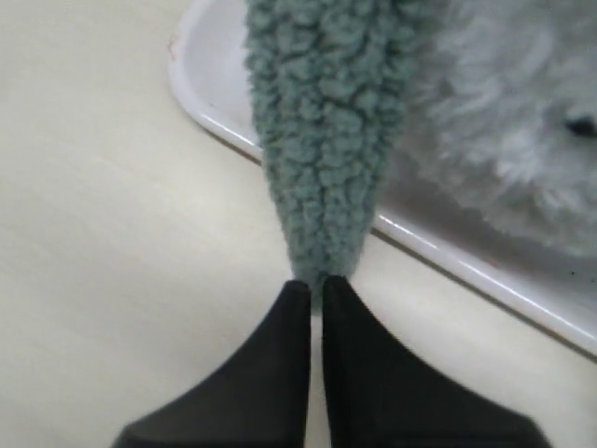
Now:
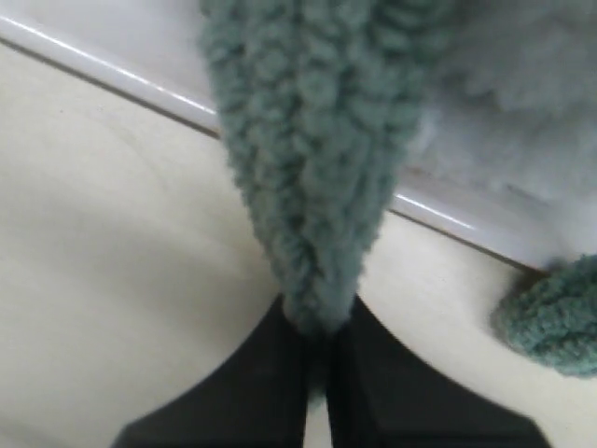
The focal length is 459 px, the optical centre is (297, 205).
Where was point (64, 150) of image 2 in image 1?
hidden
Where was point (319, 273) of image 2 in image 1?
moved
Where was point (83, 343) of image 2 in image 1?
out of view
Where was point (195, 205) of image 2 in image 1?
hidden
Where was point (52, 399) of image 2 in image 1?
out of view
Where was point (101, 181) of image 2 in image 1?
hidden
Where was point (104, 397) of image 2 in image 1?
out of view
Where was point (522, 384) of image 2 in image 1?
out of view
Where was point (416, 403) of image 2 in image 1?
on the gripper
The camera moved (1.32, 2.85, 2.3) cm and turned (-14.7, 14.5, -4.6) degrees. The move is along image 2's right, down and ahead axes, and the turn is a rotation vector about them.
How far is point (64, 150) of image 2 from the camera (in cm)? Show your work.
Match in image 1: hidden, so can't triangulate
Depth ≈ 13.1 cm
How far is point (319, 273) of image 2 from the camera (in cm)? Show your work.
Match in image 1: it moved, so can't triangulate
Depth ≈ 8.4 cm
